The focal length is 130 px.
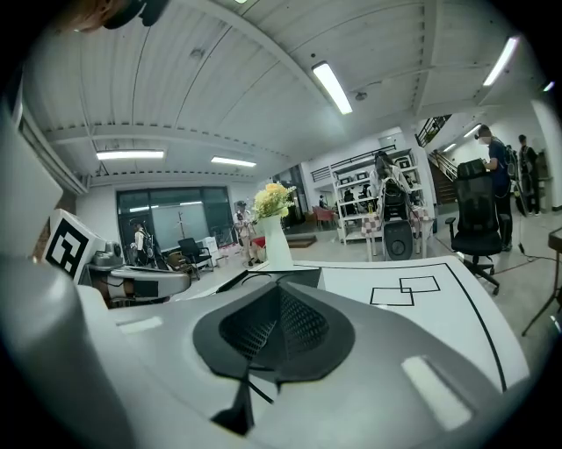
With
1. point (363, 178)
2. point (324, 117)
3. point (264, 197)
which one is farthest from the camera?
point (363, 178)

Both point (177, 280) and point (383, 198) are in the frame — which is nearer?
point (177, 280)

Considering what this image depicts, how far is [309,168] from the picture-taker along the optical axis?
600.1 cm

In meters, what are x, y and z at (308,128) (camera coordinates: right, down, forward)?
(0.661, -2.164, 2.741)

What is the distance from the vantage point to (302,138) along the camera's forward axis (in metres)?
3.196

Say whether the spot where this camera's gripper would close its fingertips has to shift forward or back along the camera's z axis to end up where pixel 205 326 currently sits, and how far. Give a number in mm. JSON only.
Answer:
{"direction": "back", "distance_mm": 57}

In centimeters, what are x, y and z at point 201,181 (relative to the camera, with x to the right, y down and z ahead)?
(-259.4, -126.1, 386.6)

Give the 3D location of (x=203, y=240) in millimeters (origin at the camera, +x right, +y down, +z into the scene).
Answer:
(-2209, 607, 3432)

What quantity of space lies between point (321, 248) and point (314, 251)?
23.0 centimetres

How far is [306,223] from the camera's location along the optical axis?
611.5 cm

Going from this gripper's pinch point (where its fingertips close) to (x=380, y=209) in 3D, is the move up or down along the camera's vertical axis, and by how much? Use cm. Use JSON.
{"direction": "up", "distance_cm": 15.9}

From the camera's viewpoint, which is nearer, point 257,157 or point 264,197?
point 264,197

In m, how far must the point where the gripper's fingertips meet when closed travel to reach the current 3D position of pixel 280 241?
0.371

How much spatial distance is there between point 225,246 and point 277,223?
3.867m

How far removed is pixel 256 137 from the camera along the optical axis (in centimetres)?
273.3

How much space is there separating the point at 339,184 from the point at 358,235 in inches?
54.66

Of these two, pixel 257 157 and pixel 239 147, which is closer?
pixel 239 147

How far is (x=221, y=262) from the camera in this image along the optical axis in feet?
11.049

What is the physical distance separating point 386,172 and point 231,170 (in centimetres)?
434.1

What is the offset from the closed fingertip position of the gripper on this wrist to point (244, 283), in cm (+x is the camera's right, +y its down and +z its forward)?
(-9.2, 12.3, 22.8)

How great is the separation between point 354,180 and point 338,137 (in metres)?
1.395

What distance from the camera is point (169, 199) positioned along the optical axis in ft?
10.639

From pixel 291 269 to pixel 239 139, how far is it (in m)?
3.133

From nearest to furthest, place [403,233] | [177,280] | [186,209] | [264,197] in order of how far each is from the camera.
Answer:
1. [177,280]
2. [264,197]
3. [403,233]
4. [186,209]

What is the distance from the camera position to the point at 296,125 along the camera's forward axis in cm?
258.3

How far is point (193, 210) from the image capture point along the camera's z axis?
3719 mm

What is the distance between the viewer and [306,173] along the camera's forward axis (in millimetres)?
5900
